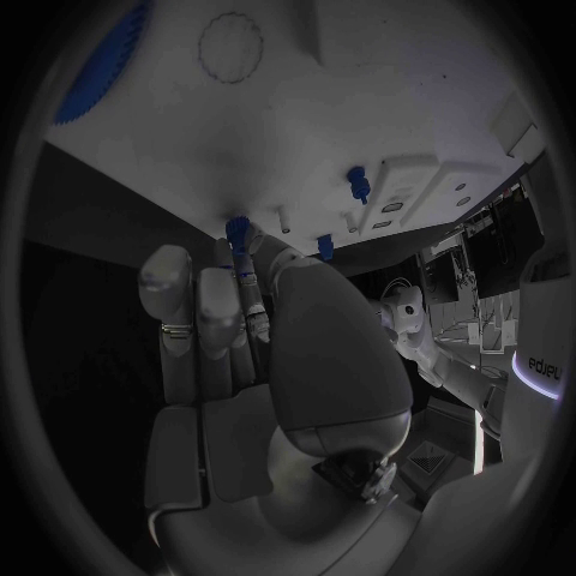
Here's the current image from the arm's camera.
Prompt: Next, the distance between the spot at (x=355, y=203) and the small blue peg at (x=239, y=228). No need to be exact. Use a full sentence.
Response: A string stretched from the spot at (x=355, y=203) to the small blue peg at (x=239, y=228) would measure 113 mm.

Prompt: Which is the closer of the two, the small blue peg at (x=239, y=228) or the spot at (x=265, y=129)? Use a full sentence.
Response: Measured from the camera, the closer of the small blue peg at (x=239, y=228) and the spot at (x=265, y=129) is the spot at (x=265, y=129).

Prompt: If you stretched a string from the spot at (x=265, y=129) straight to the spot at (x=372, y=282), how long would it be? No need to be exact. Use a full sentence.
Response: The direct distance between the spot at (x=265, y=129) and the spot at (x=372, y=282) works out to 1396 mm.

